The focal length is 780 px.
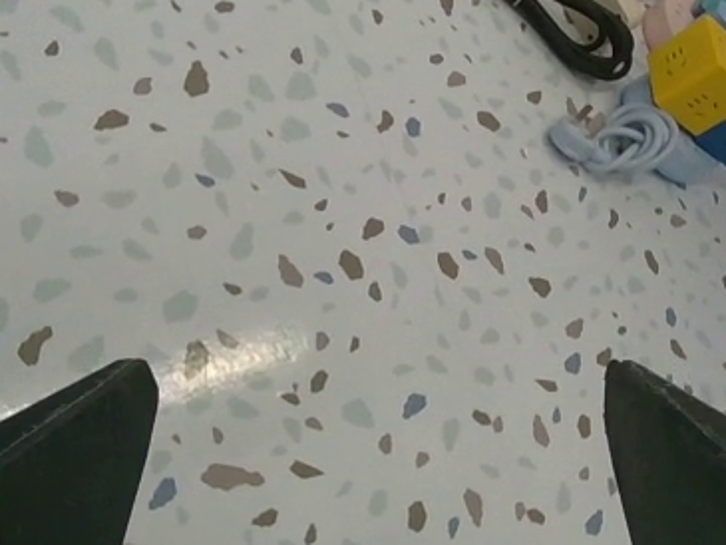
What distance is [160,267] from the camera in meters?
0.400

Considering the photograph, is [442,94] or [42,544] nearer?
[42,544]

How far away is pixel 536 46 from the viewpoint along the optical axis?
61.9 cm

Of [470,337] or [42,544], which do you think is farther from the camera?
[470,337]

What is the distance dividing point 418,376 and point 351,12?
0.830ft

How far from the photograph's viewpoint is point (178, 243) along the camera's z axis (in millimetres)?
409

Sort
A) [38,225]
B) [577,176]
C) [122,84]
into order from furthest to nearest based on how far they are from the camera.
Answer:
1. [577,176]
2. [122,84]
3. [38,225]

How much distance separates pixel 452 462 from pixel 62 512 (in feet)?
1.169

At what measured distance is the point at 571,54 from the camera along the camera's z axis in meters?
0.614

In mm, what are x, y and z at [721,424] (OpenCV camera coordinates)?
(49, 21, 104)

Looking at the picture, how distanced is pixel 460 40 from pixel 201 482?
36.9 centimetres

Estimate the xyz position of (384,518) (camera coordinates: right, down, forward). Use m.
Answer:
(0.012, 0.129, 0.415)

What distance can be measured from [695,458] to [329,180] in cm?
38.6

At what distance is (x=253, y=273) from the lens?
42.5 centimetres

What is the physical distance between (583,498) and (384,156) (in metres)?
0.251

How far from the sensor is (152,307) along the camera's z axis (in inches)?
15.41

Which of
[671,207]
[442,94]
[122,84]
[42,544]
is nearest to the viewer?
[42,544]

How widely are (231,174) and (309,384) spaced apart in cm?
12.5

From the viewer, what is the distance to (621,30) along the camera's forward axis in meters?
0.611

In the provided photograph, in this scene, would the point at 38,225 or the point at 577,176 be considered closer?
the point at 38,225

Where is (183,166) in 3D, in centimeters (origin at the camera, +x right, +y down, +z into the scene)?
(-9.6, -5.8, 42.5)

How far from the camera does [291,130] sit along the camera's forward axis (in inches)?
18.47

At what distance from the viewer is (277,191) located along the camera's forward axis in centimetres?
44.9
